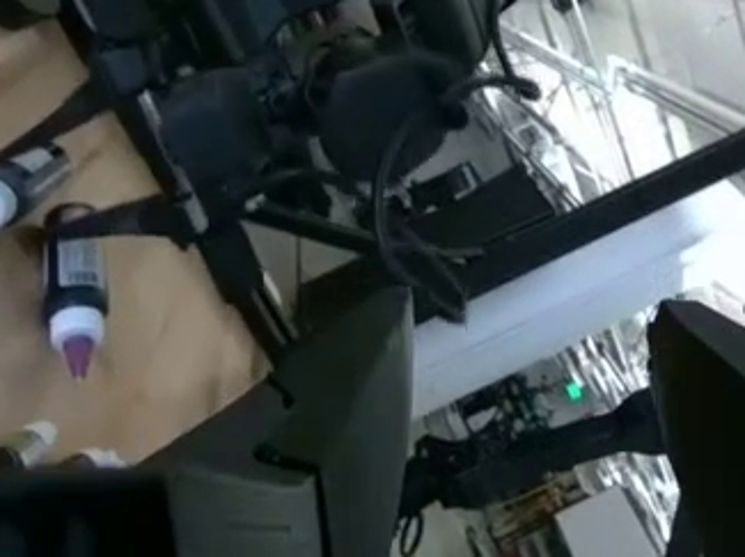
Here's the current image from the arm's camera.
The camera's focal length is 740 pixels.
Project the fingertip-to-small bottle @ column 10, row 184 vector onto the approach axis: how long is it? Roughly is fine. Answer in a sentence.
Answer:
Only counting the approach direction, the small bottle @ column 10, row 184 is forward of the fingertip plane by 28 cm.
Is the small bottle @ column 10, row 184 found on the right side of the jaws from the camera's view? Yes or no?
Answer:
No
